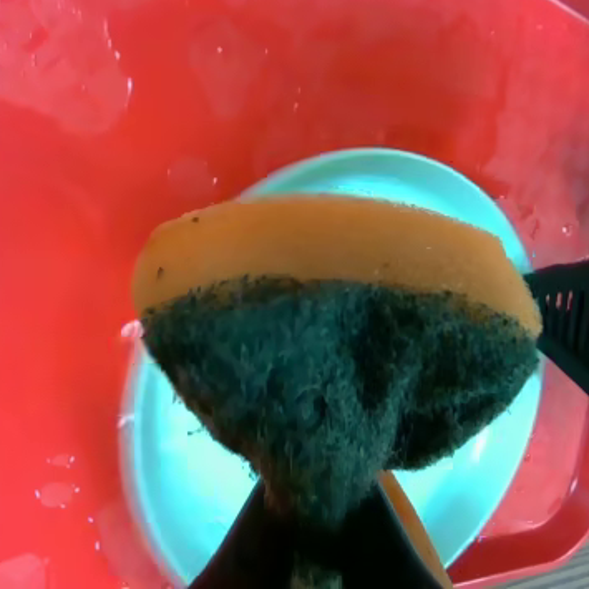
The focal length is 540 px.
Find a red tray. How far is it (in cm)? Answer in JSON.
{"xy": [24, 121], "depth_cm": 15.4}
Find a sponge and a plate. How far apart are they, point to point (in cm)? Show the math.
Sponge: pixel (337, 307), depth: about 7.0 cm
Plate: pixel (189, 480), depth: about 19.1 cm
Difference across the image: about 8.1 cm
Depth difference = 19.1 - 7.0 = 12.1 cm
Distance = sqrt(difference across the image^2 + depth difference^2) = sqrt(8.1^2 + 12.1^2) = 14.6 cm
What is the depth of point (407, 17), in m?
0.21
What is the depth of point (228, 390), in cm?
7.1
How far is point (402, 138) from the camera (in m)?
0.22
